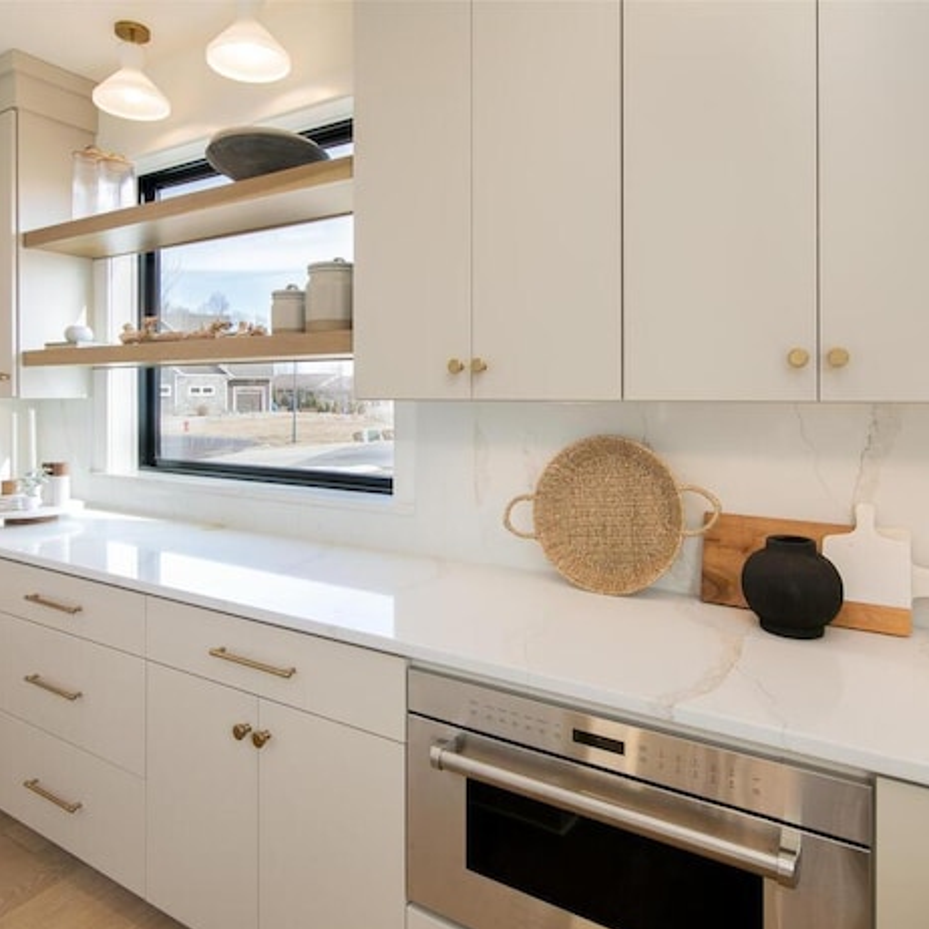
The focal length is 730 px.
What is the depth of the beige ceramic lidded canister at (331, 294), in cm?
193.2
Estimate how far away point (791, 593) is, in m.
1.36
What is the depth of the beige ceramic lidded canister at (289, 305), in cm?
202.9
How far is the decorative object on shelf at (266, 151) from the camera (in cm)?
207.0
